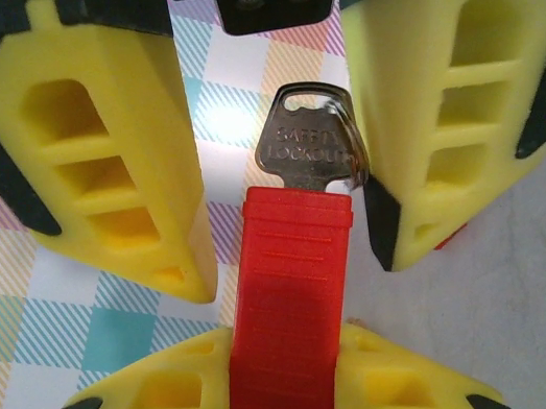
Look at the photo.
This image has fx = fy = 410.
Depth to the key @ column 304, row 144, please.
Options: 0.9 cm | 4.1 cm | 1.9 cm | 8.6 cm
8.6 cm
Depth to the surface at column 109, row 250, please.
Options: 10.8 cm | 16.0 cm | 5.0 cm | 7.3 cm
7.3 cm
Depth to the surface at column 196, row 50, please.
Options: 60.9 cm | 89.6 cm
60.9 cm
